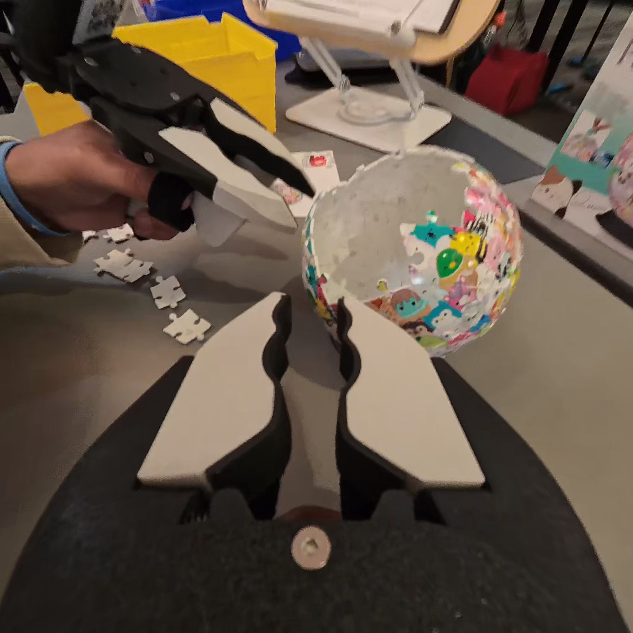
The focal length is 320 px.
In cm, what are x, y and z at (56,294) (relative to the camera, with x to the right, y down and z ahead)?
(-23.5, -2.0, 29.0)

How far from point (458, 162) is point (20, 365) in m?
0.33

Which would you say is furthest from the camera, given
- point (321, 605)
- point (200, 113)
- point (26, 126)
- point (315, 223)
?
point (26, 126)

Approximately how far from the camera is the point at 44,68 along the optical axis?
0.607 ft

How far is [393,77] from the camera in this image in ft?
2.06

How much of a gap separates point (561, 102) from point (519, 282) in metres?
2.74

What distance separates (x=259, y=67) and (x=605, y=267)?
0.45 meters

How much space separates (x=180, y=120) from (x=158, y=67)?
32 mm

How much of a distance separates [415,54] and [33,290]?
43.8 centimetres

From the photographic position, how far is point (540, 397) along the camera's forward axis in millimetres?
222

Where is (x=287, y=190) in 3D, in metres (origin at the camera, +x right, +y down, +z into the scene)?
(-0.035, -0.151, 0.388)

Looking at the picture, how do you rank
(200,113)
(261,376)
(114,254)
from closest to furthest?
(261,376), (200,113), (114,254)

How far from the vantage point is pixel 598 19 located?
3.15 m

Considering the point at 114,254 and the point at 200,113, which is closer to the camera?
the point at 200,113

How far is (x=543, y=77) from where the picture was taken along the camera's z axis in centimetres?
209.0

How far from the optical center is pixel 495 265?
0.15 metres

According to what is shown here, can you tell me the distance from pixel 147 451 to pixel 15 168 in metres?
0.26

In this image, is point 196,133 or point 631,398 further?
point 631,398

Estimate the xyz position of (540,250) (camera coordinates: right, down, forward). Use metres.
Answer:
(0.218, -0.064, 0.316)

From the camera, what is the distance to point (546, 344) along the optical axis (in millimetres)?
249

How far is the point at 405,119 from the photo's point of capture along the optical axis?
0.50 m

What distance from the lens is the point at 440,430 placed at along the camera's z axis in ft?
0.23

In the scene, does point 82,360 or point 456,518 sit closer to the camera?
point 456,518
